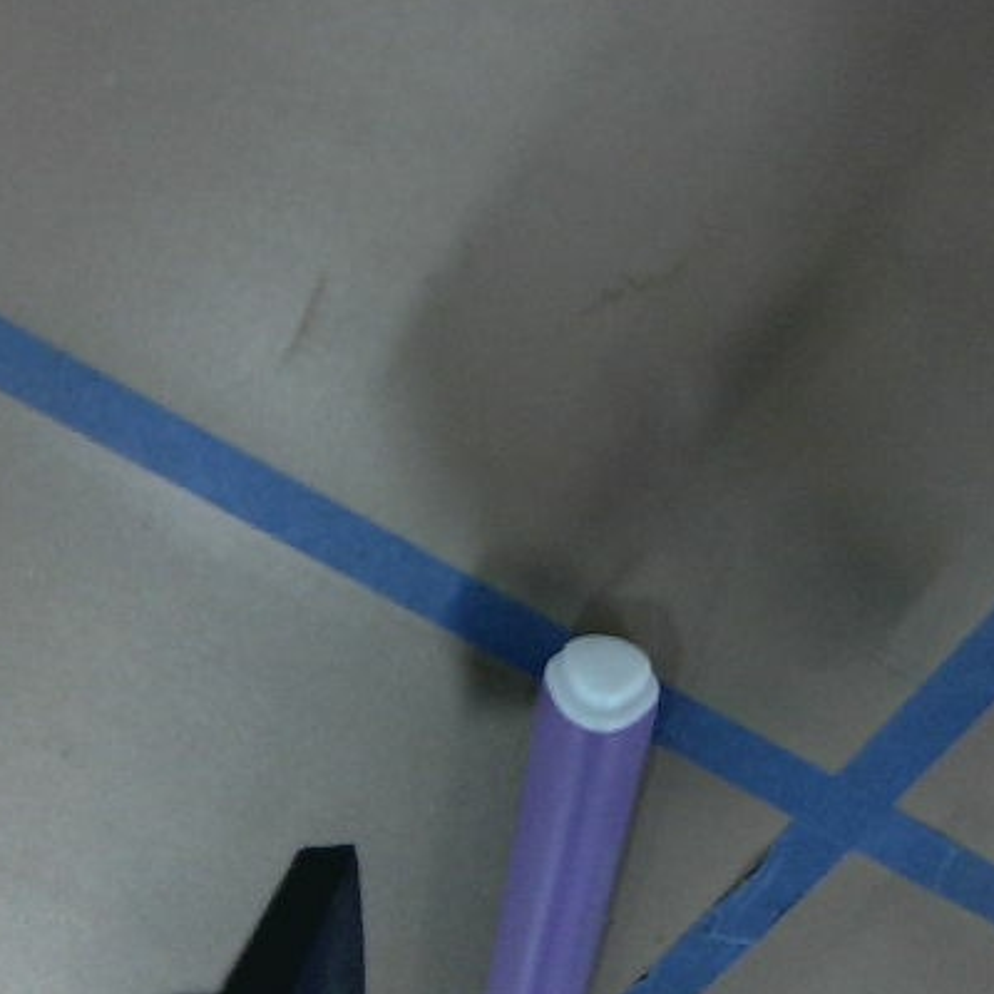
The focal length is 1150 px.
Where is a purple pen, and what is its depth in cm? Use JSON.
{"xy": [600, 689], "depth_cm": 15.2}
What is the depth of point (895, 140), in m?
0.128
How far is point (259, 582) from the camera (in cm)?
16.2
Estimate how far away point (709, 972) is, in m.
0.191
